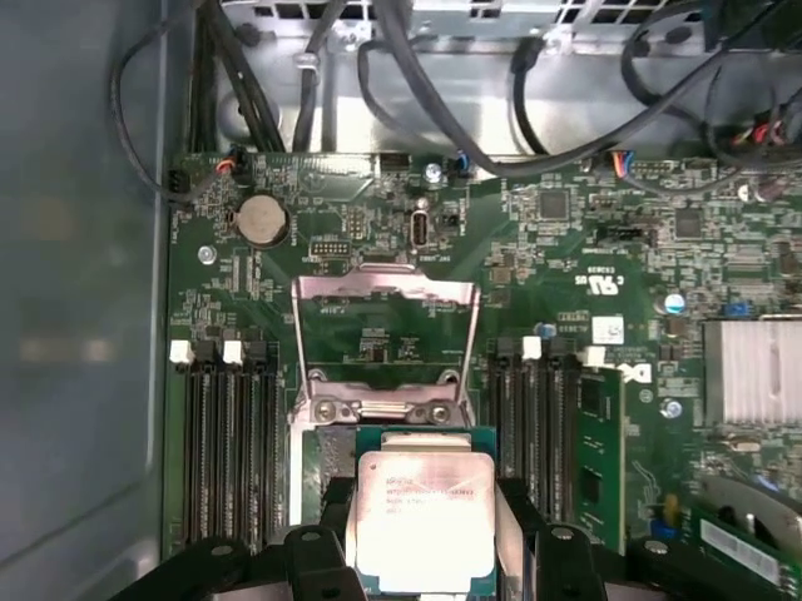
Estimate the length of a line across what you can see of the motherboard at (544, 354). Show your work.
Actual size ≈ 24.5 cm
Edge pixels: (169, 354), (792, 354)
Size in the image = 792 - 169 = 623 px
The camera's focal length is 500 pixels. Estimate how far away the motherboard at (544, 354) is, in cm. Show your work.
Depth = focal length × actual size / size in the image = 500 × 24.5 / 623 = 19.7 cm
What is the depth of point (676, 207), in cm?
21.1
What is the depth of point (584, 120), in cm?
22.6
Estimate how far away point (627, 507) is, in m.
0.20
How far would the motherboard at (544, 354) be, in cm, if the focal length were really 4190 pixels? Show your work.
Depth = focal length × actual size / size in the image = 4190 × 24.5 / 623 = 164.8 cm
